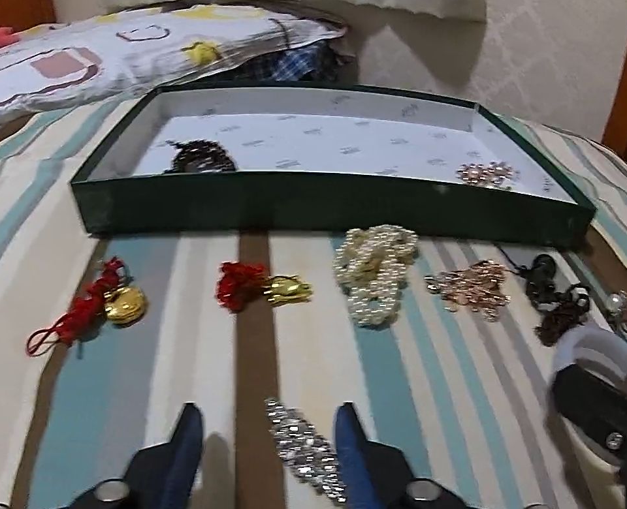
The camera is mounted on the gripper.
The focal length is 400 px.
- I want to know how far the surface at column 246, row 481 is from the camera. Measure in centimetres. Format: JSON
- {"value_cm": 11.2}
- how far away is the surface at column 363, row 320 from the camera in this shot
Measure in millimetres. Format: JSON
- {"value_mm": 170}
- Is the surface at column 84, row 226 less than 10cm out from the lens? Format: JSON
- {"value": false}
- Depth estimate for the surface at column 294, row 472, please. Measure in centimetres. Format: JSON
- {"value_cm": 11.6}
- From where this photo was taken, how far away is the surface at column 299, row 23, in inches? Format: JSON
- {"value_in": 36.3}
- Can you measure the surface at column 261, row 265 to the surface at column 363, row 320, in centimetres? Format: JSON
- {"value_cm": 5.9}
